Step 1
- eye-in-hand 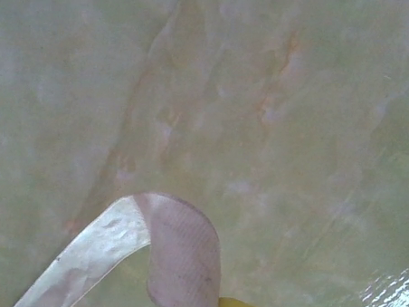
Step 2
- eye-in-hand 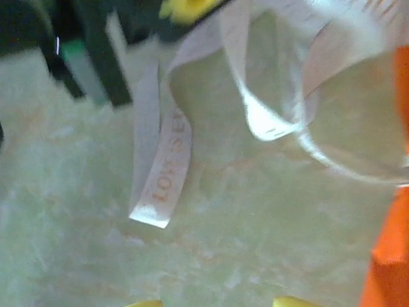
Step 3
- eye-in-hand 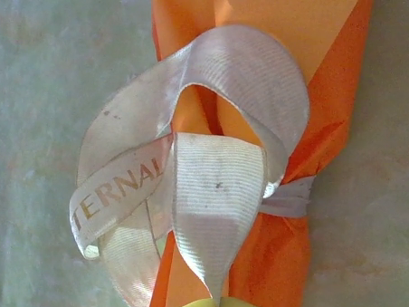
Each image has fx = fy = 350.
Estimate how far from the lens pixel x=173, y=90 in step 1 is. I'd estimate 14.5 centimetres.
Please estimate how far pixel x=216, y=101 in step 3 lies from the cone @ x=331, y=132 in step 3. Around 4.7 centimetres, point to point.
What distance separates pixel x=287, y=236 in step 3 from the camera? Pixel x=287, y=236 in step 3 sits about 13.2 centimetres away.
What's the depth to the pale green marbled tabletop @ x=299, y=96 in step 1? Approximately 13.2 centimetres.
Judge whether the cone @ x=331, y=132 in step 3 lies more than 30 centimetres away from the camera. No
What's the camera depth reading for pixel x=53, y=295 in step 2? I'd say 29.7 centimetres.
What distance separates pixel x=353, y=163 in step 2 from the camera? 19.6 centimetres, roughly.
